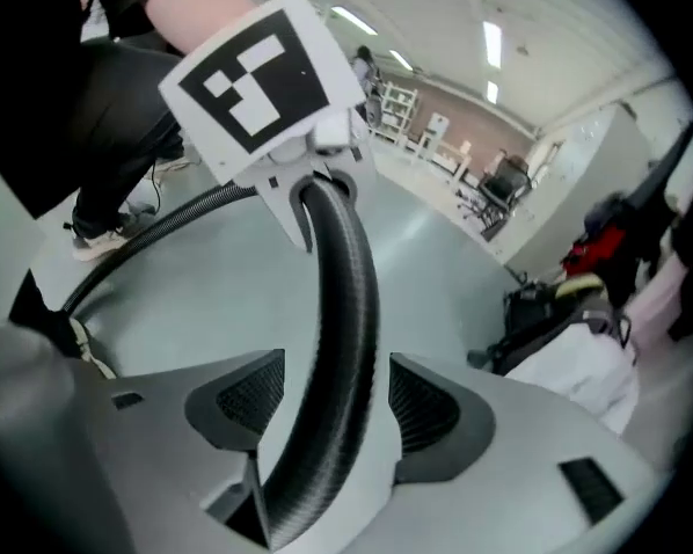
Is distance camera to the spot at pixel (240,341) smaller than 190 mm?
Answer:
No.
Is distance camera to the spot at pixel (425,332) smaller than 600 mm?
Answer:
Yes.
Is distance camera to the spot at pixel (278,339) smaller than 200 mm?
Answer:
No.
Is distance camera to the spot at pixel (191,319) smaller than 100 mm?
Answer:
No.
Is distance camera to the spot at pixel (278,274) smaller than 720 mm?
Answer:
Yes.
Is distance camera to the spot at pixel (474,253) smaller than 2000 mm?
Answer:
Yes.
